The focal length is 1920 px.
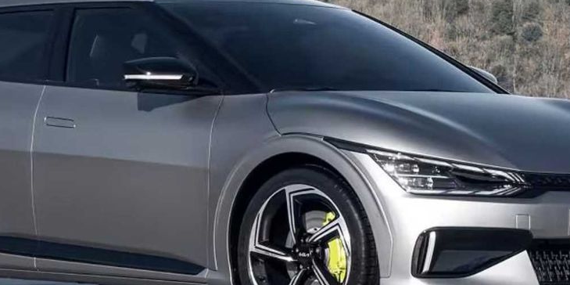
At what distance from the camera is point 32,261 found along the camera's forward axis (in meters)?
9.86

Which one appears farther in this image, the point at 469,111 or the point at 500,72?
the point at 500,72

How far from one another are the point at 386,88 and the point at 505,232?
132 cm

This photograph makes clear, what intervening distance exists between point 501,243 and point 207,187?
1.51 meters

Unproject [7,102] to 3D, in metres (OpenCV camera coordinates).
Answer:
(-1.45, -0.21, 9.99)

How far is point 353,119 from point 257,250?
2.56ft

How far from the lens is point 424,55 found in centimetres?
1023

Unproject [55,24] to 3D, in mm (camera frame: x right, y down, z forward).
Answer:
(-1215, -622, 10118)

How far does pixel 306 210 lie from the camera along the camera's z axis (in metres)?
8.88

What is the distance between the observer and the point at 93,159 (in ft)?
31.2

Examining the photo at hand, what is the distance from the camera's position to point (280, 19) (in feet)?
32.4

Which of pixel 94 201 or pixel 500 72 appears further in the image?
pixel 500 72

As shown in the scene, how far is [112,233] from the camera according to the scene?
9485mm

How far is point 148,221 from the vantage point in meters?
9.33

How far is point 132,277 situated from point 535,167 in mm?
2147

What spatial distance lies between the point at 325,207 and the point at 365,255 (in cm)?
39

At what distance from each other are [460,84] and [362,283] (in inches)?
70.5

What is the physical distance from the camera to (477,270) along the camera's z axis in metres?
8.45

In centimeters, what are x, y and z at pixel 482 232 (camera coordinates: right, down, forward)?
(86, 39, 840)

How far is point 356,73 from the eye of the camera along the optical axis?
956 cm
